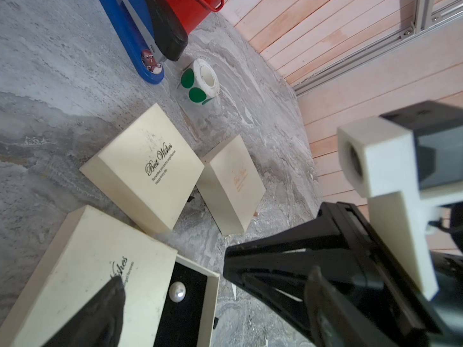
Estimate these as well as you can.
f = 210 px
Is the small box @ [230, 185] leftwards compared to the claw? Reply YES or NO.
NO.
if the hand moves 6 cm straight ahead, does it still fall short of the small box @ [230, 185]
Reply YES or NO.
YES.
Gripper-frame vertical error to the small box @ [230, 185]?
Down 5.2 cm.
